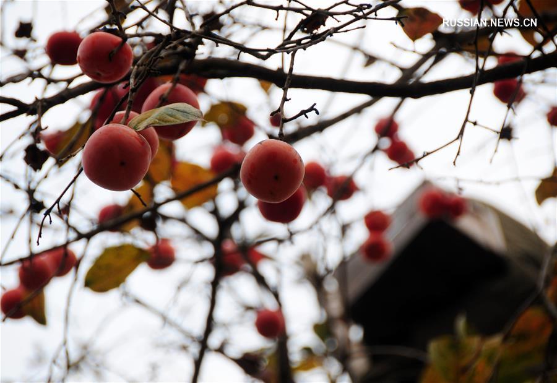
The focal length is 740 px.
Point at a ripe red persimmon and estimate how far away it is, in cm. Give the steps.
Position in the image: (116, 157)
Edges: (82, 161), (150, 153)
Apparent span = √((150 - 82)² + (161 - 153)²) = 68 px
Real span ≈ 6.0 cm
Distance = focal length × real span / apparent span = 740 × 6.0 / 68 = 65.3 cm
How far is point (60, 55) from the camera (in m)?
0.858
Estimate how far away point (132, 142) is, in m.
0.640
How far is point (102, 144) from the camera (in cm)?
63.2
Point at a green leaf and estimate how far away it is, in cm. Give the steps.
Position in the image: (166, 116)
Edges: (129, 122), (200, 111)
Apparent span = √((200 - 129)² + (122 - 111)²) = 72 px
Real span ≈ 6.3 cm
Distance = focal length × real span / apparent span = 740 × 6.3 / 72 = 64.8 cm
